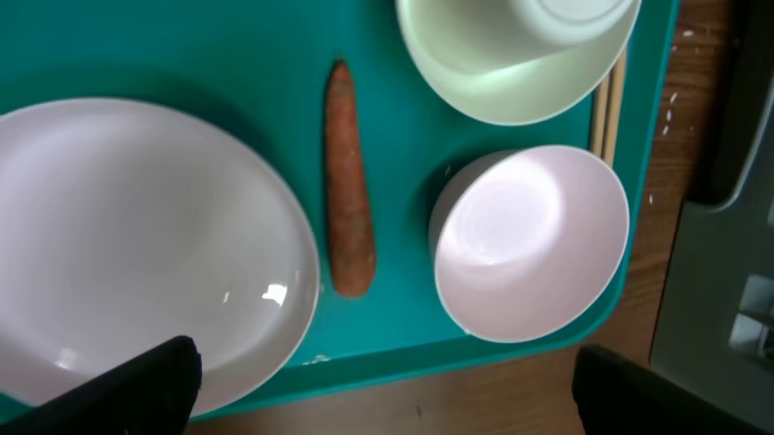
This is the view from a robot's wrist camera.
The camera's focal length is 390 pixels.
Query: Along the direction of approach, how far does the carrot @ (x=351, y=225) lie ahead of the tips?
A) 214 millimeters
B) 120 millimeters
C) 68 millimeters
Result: B) 120 millimeters
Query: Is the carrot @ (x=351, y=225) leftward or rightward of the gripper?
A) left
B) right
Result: A) left
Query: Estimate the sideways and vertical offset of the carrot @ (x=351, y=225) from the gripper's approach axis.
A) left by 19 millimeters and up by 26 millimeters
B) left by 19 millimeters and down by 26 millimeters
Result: B) left by 19 millimeters and down by 26 millimeters
